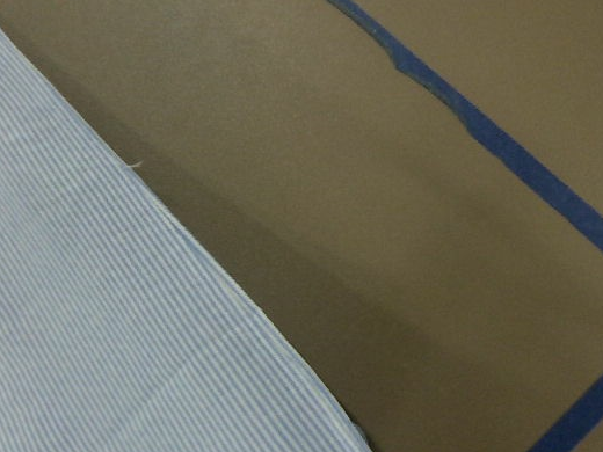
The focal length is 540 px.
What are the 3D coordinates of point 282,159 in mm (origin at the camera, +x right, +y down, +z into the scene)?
(-8, -28, 224)

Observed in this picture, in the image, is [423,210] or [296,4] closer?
[423,210]

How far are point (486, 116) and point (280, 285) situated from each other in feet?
0.351

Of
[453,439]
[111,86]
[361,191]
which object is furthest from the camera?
[111,86]

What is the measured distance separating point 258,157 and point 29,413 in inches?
5.34

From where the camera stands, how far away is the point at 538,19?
0.213m

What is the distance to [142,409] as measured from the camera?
0.680ft

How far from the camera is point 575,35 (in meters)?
0.209

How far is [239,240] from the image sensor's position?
0.729 feet

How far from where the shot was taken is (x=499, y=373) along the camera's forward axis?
0.638ft

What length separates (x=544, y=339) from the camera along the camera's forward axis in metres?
0.193

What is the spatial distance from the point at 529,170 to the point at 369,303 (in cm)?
8.1

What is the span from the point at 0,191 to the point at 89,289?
0.210 ft

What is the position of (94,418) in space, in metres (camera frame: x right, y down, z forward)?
(-0.079, 0.074, 0.210)

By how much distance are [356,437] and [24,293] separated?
0.147 metres

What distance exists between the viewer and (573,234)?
197 mm

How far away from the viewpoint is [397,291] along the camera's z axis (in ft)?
0.677

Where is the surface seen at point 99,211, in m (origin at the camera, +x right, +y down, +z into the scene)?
(-0.085, -0.006, 0.230)

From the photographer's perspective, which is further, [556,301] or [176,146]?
[176,146]

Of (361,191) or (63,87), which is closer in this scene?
(361,191)

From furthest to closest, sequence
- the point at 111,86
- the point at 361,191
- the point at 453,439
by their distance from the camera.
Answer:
1. the point at 111,86
2. the point at 361,191
3. the point at 453,439

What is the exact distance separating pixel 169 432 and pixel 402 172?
133 millimetres

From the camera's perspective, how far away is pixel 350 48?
0.744 feet
